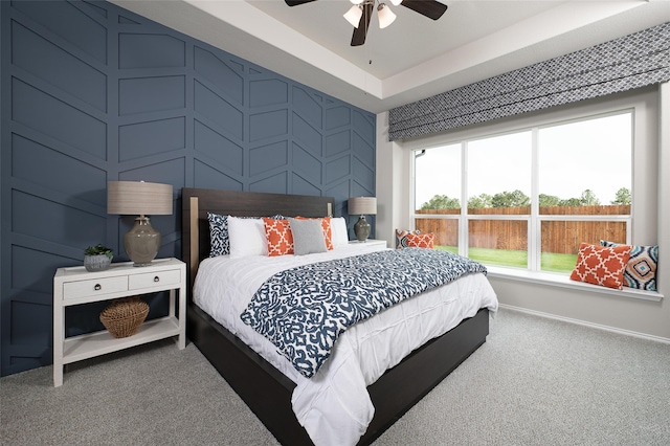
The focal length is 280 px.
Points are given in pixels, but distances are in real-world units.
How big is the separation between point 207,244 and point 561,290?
11.9 feet

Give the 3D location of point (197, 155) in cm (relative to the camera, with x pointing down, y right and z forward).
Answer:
(-66, -134, 270)

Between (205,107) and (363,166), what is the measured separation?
2.46 meters

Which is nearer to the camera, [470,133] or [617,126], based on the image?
[617,126]

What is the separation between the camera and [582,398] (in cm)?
165

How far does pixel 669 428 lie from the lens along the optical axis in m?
1.41

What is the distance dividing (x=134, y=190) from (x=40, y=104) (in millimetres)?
892

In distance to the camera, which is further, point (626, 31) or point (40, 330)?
point (626, 31)

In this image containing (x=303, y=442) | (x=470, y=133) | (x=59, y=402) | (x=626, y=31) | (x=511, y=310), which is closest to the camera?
(x=303, y=442)

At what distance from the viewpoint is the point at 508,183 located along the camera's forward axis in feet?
11.9

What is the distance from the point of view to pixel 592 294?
273cm

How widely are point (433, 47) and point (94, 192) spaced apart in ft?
11.8

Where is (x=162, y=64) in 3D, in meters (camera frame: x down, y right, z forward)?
(-1.42, -1.54, 2.48)

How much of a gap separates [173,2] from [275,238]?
2043 mm

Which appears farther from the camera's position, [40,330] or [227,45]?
[227,45]

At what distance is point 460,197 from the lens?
406 cm

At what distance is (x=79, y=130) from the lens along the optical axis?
2.11 m

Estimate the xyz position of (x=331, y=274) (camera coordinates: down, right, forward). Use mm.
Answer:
(289, -20, 1546)

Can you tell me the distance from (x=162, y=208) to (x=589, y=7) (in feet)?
12.8

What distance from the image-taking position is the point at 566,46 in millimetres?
2680

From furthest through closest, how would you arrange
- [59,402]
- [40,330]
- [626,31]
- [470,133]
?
[470,133] → [626,31] → [40,330] → [59,402]

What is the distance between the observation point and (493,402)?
5.30 ft

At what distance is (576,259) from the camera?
3131 mm
